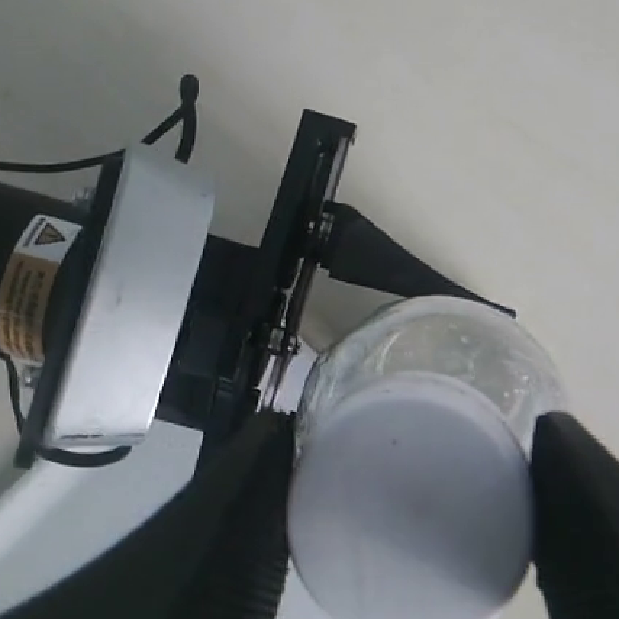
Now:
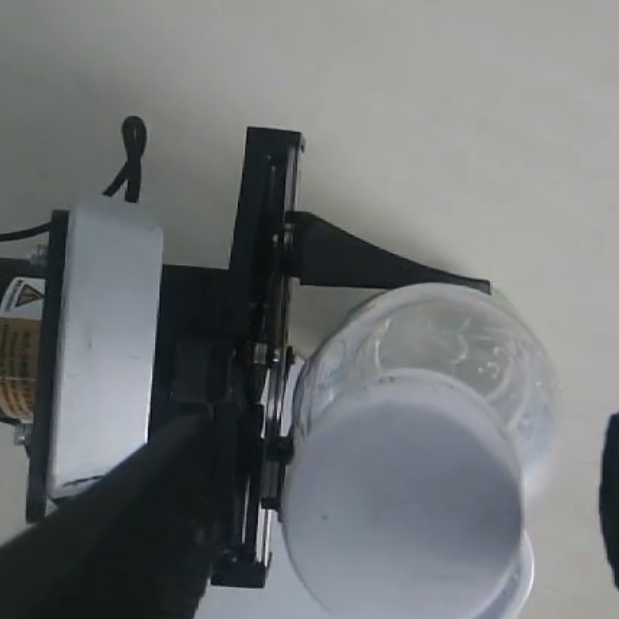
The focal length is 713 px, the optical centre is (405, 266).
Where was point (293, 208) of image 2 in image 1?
[333, 198]
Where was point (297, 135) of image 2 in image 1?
[352, 127]
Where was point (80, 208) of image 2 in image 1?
[135, 159]
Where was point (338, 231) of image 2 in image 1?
[376, 231]
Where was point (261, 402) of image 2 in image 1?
[259, 387]
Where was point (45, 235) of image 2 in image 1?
[64, 173]
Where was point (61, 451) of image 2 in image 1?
[67, 404]
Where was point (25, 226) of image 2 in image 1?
[45, 160]
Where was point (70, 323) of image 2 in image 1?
[103, 276]
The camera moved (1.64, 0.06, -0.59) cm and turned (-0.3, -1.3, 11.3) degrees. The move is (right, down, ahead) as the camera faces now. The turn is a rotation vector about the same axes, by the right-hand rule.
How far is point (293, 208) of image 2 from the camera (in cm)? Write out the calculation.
Same point in image 1: (333, 198)
Lens distortion: small
Without the rotation = (333, 198) rotated by (0.3, 1.3, -11.3) degrees = (337, 208)
Parallax in x = 337 - 293 = 44 px
Pixels from centre = 337 - 405 = -68 px
Depth = (focal length · move right - pixels from centre · move ahead) / parallax = (713 · 1.64 - (-68) · (-0.59)) / 44 = (1169.32 - 40.12) / 44 = 1129.2 / 44 = 25.7 cm
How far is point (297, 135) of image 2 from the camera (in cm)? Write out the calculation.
Same point in image 1: (352, 127)
Lens distortion: small
Without the rotation = (352, 127) rotated by (0.3, 1.3, -11.3) degrees = (342, 135)
Parallax in x = 342 - 297 = 45 px
Pixels from centre = 342 - 405 = -63 px
Depth = (focal length · move right - pixels from centre · move ahead) / parallax = (713 · 1.64 - (-63) · (-0.59)) / 45 = (1169.32 - 37.17) / 45 = 1132.15 / 45 = 25.2 cm
